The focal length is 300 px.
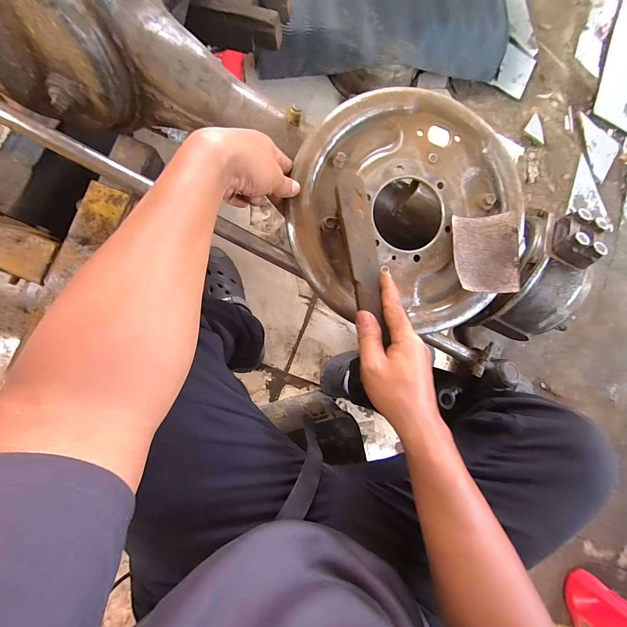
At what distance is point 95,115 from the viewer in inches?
15.57

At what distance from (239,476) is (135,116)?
0.483 meters

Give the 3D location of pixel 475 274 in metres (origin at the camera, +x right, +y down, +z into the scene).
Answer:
(0.202, -0.049, 0.378)

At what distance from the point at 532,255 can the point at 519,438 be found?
0.230 metres

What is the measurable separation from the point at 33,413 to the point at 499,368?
48.0 cm

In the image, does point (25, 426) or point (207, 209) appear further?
point (207, 209)

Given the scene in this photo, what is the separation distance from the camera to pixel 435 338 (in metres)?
0.406

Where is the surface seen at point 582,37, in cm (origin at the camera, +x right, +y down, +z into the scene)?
(78.6, -80.5, 88.4)

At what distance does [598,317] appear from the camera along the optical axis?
81.7cm

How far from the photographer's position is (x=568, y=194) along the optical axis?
2.746 feet

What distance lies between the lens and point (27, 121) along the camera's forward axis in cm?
32.5

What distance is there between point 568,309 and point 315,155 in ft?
1.288

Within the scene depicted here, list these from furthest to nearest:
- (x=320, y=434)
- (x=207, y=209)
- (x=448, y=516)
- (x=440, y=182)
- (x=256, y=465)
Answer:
(x=320, y=434)
(x=440, y=182)
(x=256, y=465)
(x=448, y=516)
(x=207, y=209)

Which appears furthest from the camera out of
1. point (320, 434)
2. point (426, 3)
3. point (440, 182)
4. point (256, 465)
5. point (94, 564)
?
point (426, 3)

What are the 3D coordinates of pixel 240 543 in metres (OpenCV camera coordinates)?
(-0.058, 0.182, 0.240)

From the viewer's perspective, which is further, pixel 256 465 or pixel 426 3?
pixel 426 3

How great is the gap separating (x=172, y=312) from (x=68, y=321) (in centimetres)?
5.4

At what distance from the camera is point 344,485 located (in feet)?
1.146

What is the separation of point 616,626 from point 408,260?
98.0cm

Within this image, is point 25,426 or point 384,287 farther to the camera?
point 384,287

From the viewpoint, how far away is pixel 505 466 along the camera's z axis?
34.3 centimetres

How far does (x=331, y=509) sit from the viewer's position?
33.4cm

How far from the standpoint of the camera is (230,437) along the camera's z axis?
0.289m
